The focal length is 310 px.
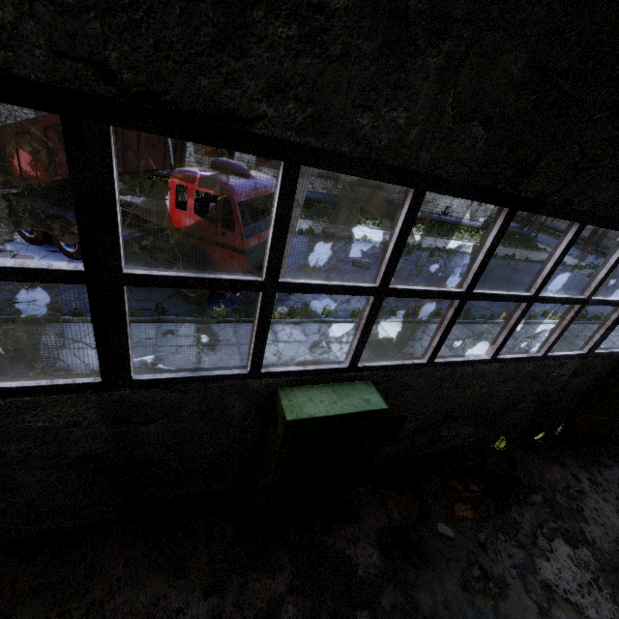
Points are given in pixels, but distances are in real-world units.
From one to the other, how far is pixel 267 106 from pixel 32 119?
9.52 meters

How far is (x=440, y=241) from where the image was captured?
24.3 meters

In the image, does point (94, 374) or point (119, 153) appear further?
point (119, 153)

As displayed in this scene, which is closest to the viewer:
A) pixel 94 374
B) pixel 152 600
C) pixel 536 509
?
pixel 94 374

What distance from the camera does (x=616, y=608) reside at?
4.80 metres

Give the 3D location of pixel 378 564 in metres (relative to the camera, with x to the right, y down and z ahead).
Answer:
(1.03, 3.78, 4.59)

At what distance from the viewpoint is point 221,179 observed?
7547mm

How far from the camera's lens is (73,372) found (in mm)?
6367

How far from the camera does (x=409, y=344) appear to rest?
1021 cm

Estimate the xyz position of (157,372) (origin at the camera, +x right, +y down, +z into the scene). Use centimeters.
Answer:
(-160, 66, 324)

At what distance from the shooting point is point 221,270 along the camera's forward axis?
840 cm

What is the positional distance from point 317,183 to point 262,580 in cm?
2644

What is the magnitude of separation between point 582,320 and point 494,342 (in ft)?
51.5

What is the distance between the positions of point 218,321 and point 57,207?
6339 mm

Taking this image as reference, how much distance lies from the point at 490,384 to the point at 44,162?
11999 millimetres

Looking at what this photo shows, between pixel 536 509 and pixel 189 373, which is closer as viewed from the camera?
pixel 189 373

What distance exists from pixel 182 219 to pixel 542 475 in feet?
33.9

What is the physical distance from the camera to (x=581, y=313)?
1551cm

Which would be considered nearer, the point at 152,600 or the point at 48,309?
the point at 152,600

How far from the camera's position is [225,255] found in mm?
8156

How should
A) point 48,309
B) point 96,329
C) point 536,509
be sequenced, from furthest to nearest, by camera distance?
point 48,309
point 536,509
point 96,329

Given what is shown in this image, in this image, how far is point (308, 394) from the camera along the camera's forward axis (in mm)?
3766

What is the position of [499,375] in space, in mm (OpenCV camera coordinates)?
(3286, 1146, 5352)
